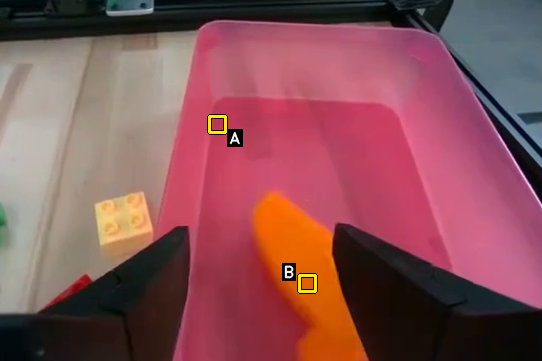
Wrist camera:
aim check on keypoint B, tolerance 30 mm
No
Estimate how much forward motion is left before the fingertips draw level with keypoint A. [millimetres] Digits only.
192
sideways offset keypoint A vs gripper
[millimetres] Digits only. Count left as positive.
28
